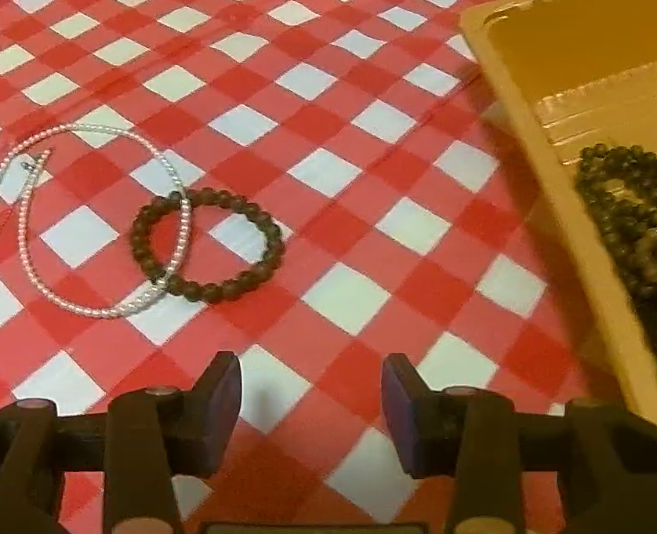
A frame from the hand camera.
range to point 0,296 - 22.0 centimetres
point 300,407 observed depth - 21.0 centimetres
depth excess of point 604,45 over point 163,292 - 8.5 centimetres
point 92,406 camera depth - 19.9 centimetres
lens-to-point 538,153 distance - 24.4 centimetres
